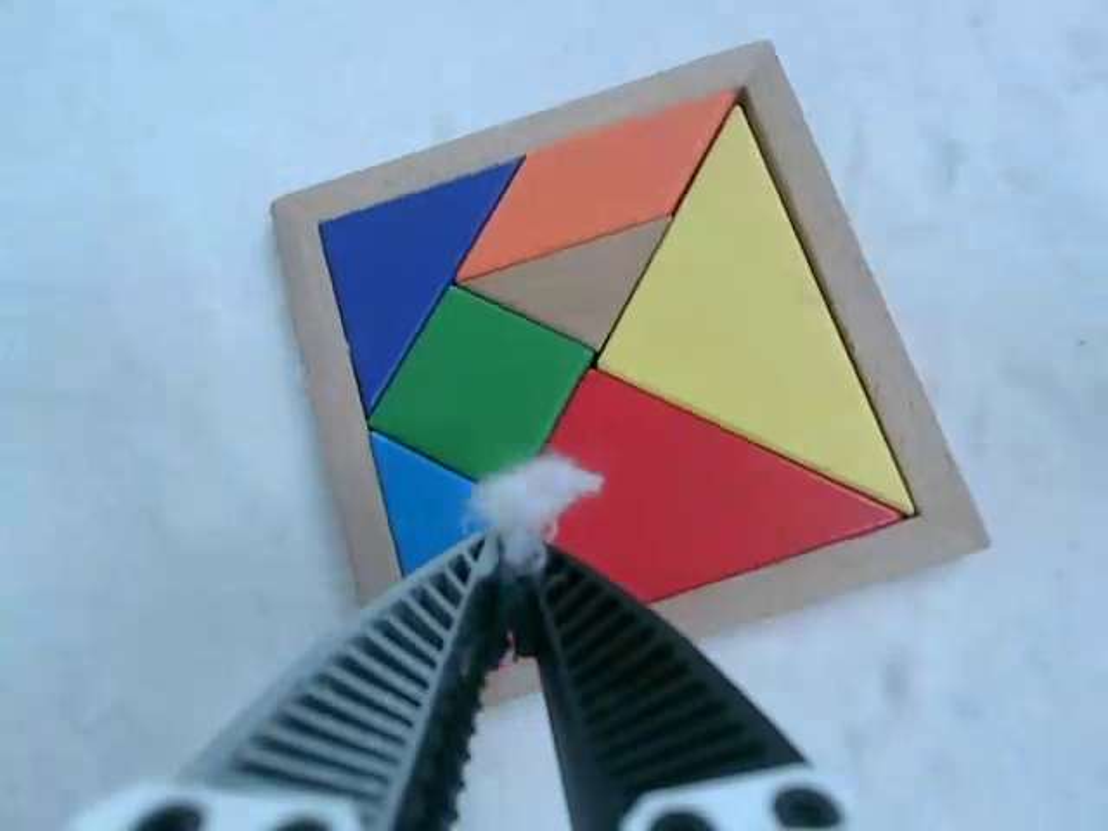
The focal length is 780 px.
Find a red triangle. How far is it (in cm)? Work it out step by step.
Location: (703, 496)
Edges: (669, 596), (744, 439)
Apparent size = sqrt((744 - 669)^2 + (596 - 439)^2) = 174 px
Real size ≈ 3.5 cm
Depth = focal length * real size / apparent size = 780 * 3.5 / 174 = 15.7 cm
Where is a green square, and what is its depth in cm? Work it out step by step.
Location: (480, 380)
Edges: (439, 460), (523, 317)
Apparent size = sqrt((523 - 439)^2 + (460 - 317)^2) = 166 px
Real size ≈ 3.5 cm
Depth = focal length * real size / apparent size = 780 * 3.5 / 166 = 16.4 cm
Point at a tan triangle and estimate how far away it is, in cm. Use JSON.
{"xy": [572, 286], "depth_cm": 16.9}
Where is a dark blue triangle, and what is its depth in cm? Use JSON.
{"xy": [393, 258], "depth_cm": 17.5}
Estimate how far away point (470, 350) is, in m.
0.17
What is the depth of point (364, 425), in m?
0.17
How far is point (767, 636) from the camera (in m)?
0.15
